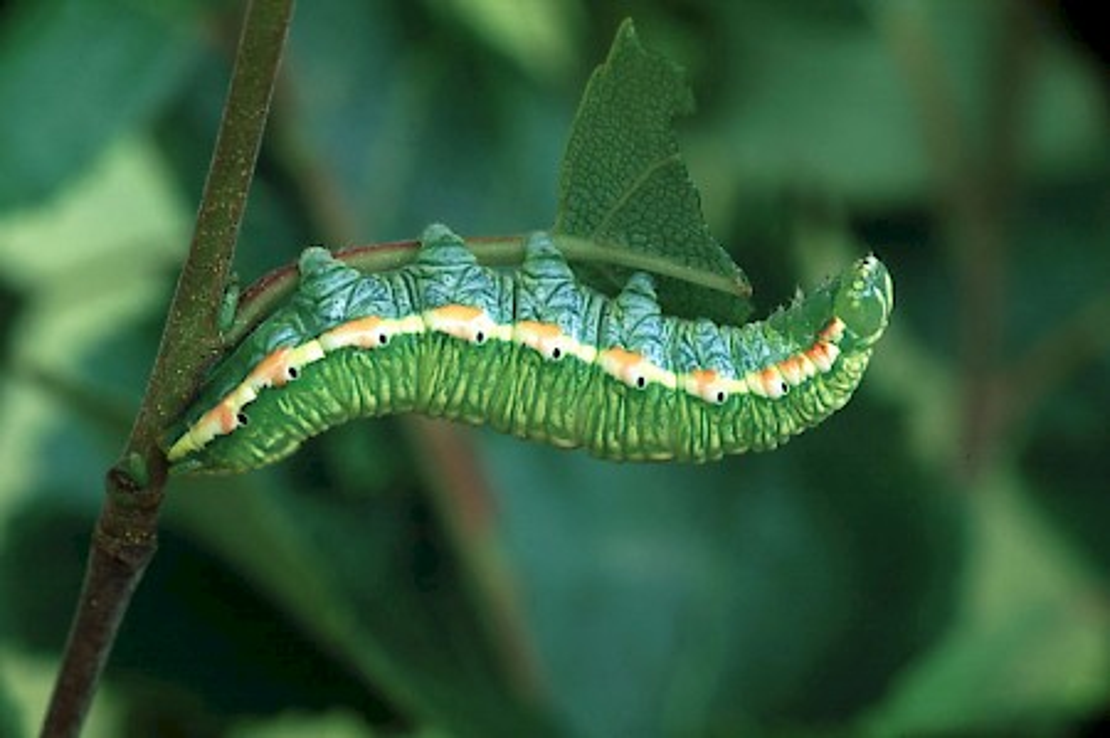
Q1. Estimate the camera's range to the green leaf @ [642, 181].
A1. 151 millimetres

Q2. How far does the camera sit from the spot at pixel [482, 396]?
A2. 167 millimetres

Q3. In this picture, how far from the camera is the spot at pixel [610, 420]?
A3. 169 millimetres

